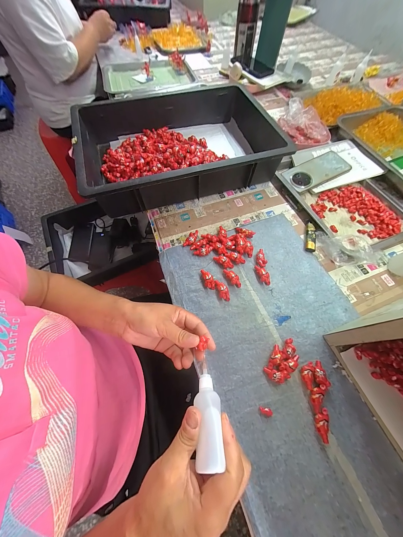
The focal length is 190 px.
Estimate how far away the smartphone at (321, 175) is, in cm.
47.3
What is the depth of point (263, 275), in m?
0.355
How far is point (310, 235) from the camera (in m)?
0.399
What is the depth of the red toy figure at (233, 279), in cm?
35.8
